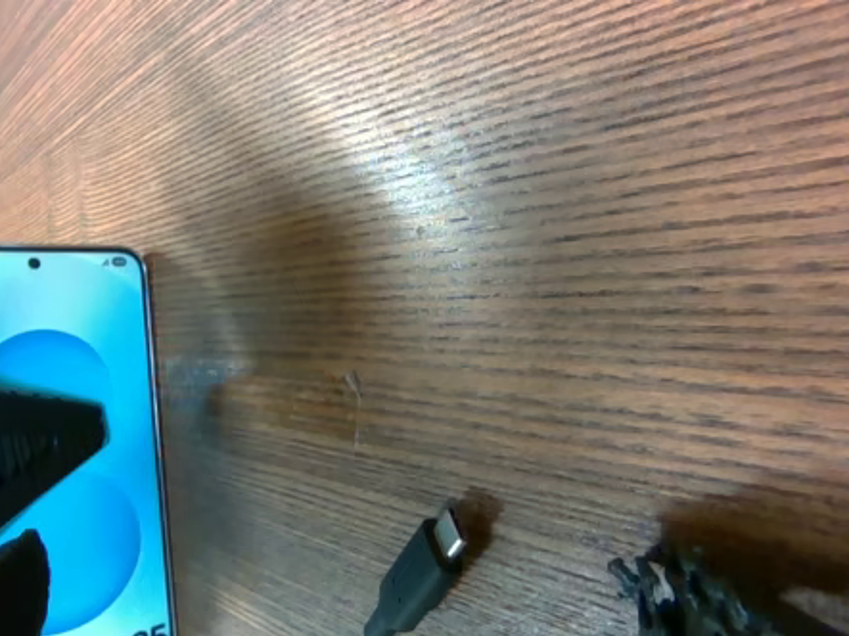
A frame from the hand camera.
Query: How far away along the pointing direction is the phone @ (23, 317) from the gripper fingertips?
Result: 92 mm
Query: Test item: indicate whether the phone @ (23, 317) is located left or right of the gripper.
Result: Left
